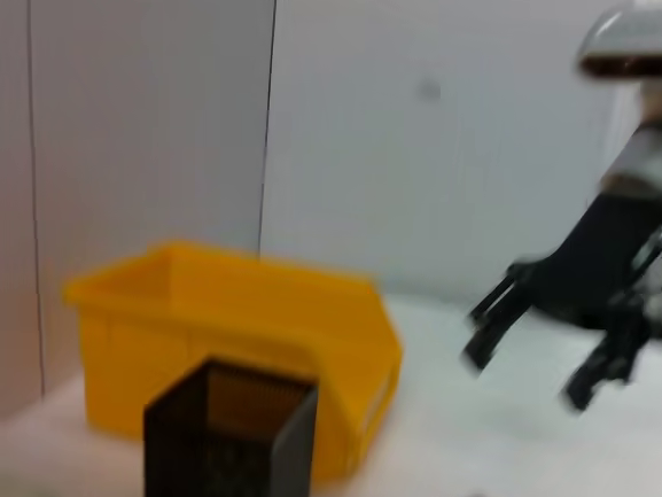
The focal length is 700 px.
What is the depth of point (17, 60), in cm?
46.2
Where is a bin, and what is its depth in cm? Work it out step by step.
Location: (129, 326)
Edges: (80, 328), (394, 390)
Size in pixels = √((394 − 80)² + (390 − 328)²) = 320 px
Actual size ≈ 23.6 cm
Depth = focal length × actual size / size in pixels = 700 × 23.6 / 320 = 51.6 cm
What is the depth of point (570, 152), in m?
0.795
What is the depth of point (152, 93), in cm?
61.5
